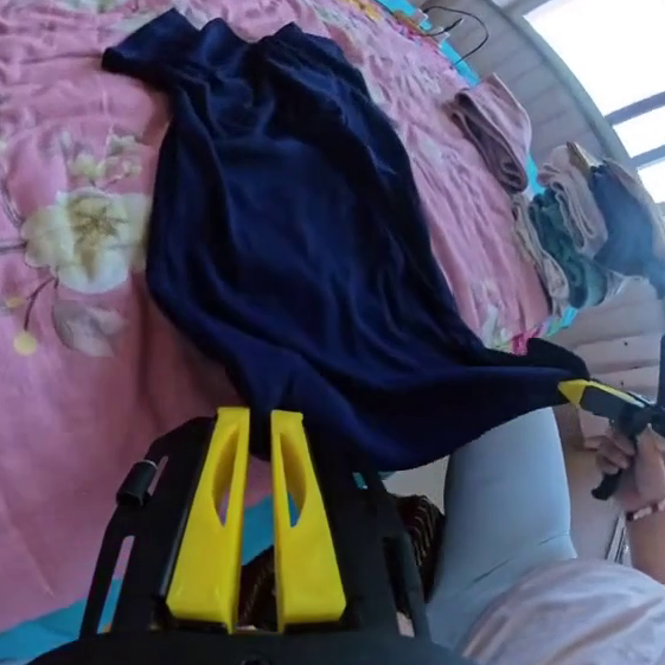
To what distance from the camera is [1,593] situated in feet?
0.290

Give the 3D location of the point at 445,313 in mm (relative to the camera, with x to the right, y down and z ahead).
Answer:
(119, -23, 351)

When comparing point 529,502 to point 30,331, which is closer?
point 30,331

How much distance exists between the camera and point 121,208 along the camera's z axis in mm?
193

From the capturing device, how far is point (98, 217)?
183mm

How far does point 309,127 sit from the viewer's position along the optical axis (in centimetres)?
31.3

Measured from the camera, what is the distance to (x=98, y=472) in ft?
0.497

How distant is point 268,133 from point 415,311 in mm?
223

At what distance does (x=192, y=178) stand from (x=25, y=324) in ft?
0.512

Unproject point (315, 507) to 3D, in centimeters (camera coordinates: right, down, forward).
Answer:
(-0.3, 4.3, 7.5)

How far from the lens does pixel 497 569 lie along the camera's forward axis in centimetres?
31.1

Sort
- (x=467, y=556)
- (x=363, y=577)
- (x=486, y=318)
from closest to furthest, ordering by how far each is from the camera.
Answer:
(x=363, y=577) → (x=467, y=556) → (x=486, y=318)

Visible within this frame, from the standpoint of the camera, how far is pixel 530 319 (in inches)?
23.66

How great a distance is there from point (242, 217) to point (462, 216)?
0.378 metres

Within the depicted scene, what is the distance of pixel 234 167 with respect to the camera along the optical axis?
25.9 centimetres

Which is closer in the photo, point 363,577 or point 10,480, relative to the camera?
point 363,577

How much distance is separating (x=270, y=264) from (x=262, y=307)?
3.4 centimetres

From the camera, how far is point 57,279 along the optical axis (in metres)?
0.160

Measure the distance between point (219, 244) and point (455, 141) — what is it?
0.599 metres

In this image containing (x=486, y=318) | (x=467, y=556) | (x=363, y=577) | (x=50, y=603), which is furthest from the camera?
(x=486, y=318)

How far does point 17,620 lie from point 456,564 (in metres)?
0.454

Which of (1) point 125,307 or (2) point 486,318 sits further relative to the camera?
(2) point 486,318

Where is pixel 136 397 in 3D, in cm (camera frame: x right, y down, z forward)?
(-11.8, 3.6, 17.6)
